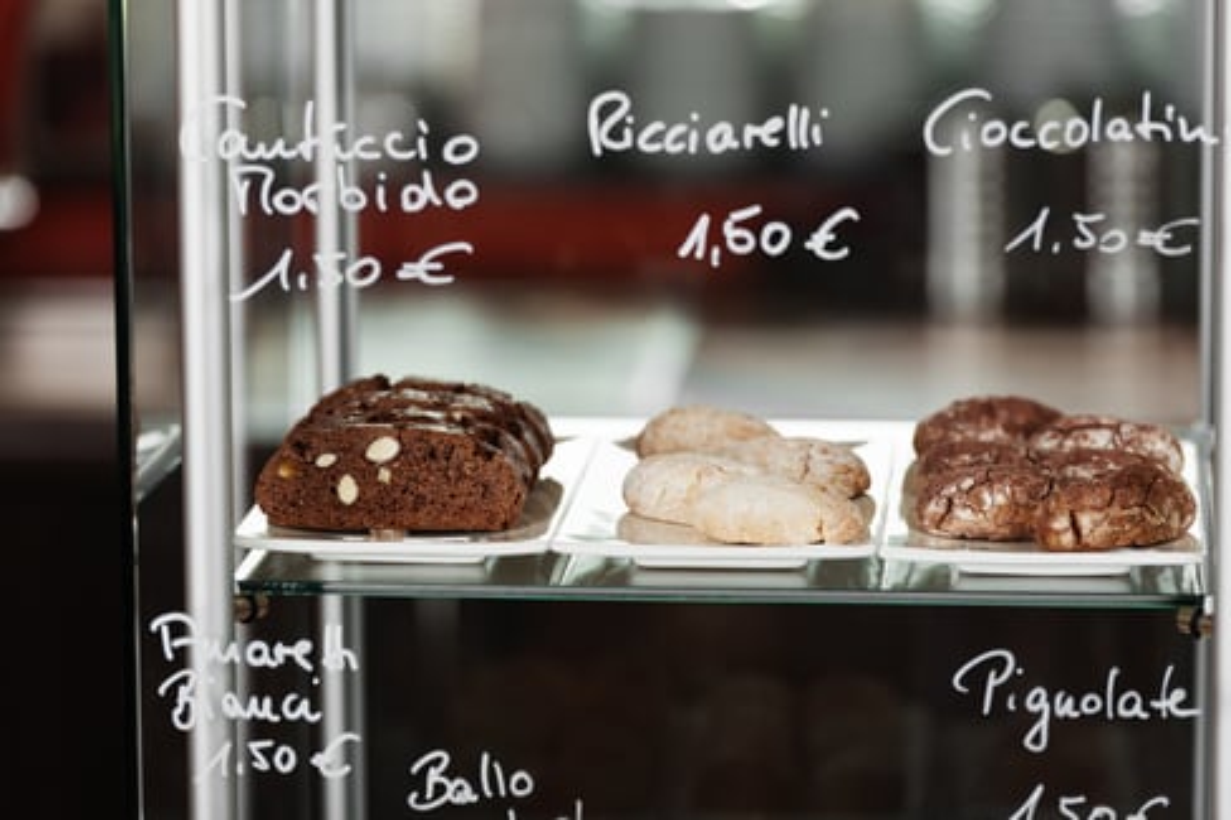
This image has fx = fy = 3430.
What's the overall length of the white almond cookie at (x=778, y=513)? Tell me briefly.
Probably 7 centimetres.
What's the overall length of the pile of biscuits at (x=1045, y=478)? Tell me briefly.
Probably 12 centimetres.
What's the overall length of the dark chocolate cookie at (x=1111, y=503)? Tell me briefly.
Probably 6 centimetres.
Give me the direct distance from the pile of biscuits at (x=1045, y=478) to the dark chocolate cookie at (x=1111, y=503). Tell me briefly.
Roughly 4 centimetres.
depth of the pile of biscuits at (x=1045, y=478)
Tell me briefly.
Approximately 144 centimetres.
